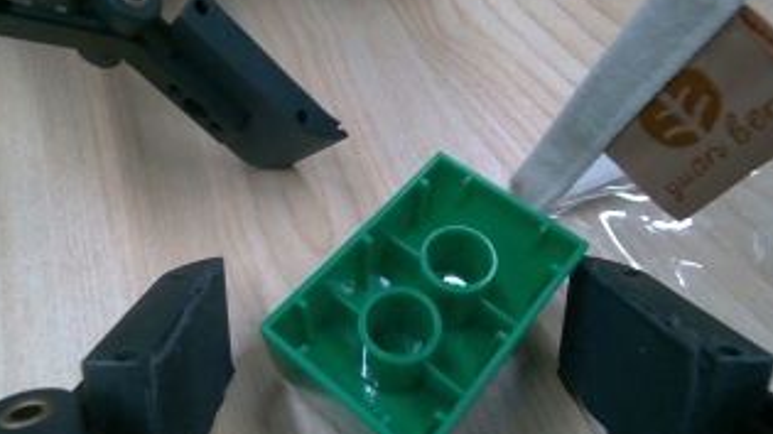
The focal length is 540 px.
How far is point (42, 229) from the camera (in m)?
0.121
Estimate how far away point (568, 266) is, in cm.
8.1
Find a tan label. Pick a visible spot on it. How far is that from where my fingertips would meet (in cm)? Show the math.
Where the fingertips would meet: at (392, 296), depth: about 11.2 cm
Tan label: at (747, 99), depth: about 7.3 cm
Ahead = object depth - fingertip depth = 7.3 - 11.2 = -3.9 cm
Right of the fingertips: about 4.6 cm
Down from the fingertips: about -3.0 cm
Straight-line distance = sqrt(ahead^2 + right^2 + down^2) = sqrt((-3.9)^2 + 4.6^2 + (-3.0)^2) = 6.7 cm
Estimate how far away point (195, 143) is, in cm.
13.4
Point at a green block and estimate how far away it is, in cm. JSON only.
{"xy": [398, 327], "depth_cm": 8.6}
